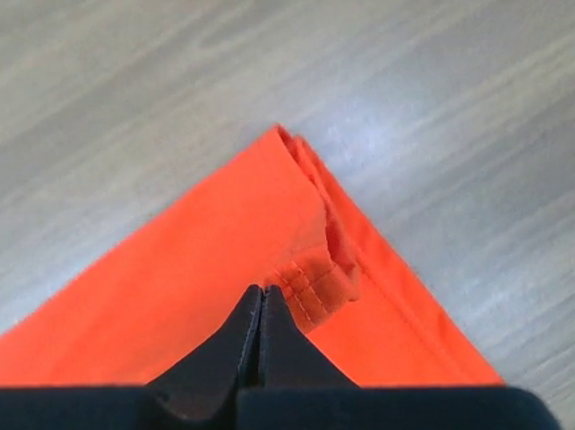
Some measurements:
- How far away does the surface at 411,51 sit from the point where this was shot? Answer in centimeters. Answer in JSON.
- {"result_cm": 25.3}
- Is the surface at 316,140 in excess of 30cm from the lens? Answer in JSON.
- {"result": false}
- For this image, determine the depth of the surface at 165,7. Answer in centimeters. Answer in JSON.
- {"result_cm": 25.4}
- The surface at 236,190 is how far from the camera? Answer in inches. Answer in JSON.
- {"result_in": 9.9}
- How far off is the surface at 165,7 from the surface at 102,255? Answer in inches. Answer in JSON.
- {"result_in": 4.9}
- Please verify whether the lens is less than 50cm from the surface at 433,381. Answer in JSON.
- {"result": true}
